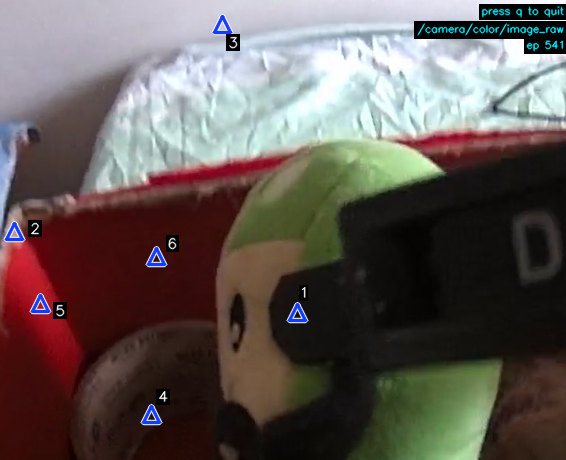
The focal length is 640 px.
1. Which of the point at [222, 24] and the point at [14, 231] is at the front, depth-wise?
The point at [14, 231] is the nearer one.
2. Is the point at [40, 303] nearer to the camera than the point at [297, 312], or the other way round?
The point at [297, 312] is closer to the camera.
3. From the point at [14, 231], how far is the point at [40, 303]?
Just about 29 mm.
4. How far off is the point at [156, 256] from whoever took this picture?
Depth: 233 mm.
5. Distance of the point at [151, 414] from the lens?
I'd say 276 mm.
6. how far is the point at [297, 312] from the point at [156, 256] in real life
Around 135 mm, point to point.
